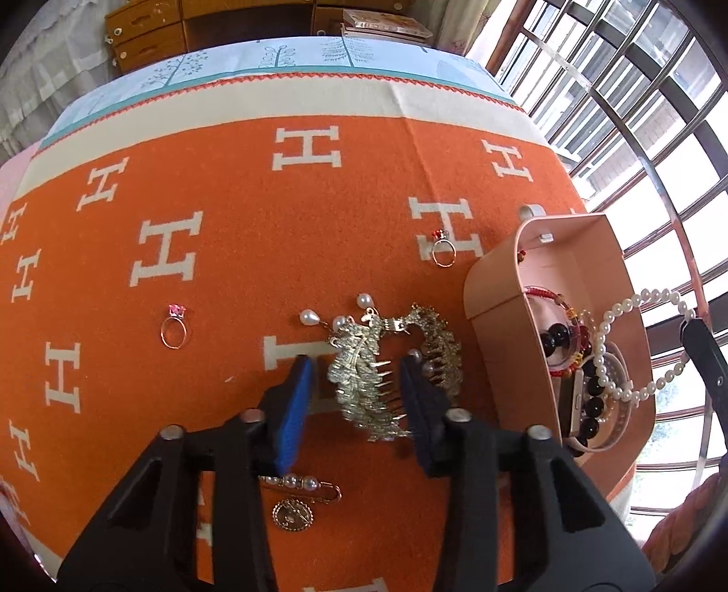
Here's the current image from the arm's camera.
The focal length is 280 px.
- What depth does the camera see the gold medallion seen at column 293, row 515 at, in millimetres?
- 96 mm
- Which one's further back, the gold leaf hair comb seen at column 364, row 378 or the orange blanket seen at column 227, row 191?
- The orange blanket
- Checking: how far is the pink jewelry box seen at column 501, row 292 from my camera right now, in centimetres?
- 11.3 cm
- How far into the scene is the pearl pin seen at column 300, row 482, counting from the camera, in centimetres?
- 10.2 cm
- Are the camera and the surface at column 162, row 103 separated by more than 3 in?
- Yes
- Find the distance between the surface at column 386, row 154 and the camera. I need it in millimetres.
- 174 mm
